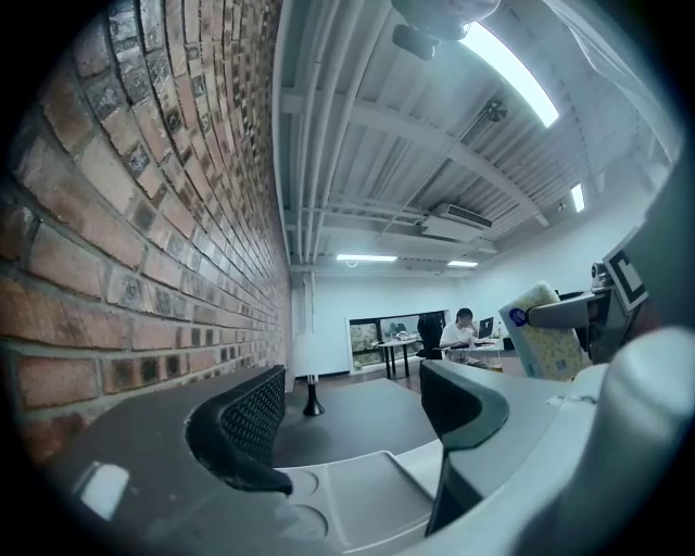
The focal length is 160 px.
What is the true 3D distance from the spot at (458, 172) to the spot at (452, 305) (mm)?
roughly 3776 mm

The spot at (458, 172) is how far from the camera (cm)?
181.4 cm from the camera.

